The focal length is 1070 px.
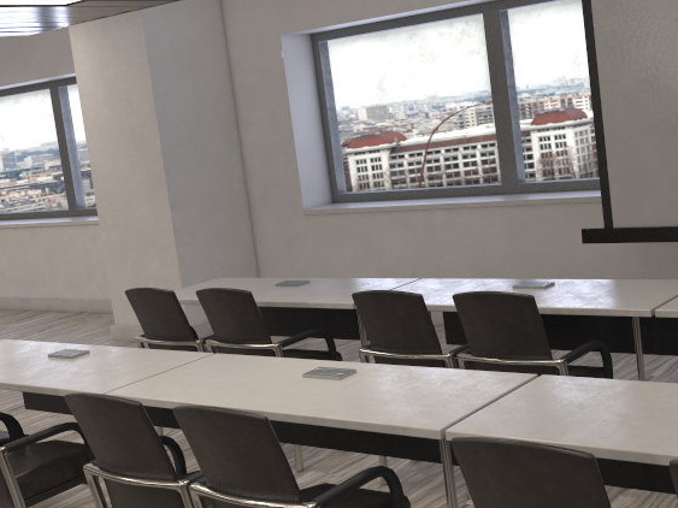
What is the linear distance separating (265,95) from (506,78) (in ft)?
6.89

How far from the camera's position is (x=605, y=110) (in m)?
6.22

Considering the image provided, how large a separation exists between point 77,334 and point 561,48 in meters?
4.99

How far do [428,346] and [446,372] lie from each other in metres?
0.87

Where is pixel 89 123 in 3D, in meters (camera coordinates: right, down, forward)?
(-2.05, -1.08, 8.87)

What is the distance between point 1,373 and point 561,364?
235 cm

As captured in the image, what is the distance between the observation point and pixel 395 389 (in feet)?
11.6

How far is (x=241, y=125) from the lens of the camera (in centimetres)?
901

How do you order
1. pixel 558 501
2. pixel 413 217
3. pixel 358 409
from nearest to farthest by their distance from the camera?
1. pixel 558 501
2. pixel 358 409
3. pixel 413 217

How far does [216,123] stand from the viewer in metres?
8.84

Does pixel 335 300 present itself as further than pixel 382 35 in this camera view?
No

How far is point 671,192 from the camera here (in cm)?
606

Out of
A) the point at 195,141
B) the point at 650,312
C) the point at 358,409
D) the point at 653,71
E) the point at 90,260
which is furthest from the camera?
the point at 90,260

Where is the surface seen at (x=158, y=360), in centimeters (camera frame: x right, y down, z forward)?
(-74, 44, 446)

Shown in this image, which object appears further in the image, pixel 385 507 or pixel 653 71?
pixel 653 71

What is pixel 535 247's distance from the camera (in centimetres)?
743

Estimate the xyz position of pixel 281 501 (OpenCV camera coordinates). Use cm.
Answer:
(-16, 70, 305)

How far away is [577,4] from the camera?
7.33 meters

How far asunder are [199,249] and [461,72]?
254cm

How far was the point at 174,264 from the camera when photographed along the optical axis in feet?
28.0

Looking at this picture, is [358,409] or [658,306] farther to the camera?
[658,306]

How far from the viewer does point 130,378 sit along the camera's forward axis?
166 inches

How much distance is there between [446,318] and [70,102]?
6746mm
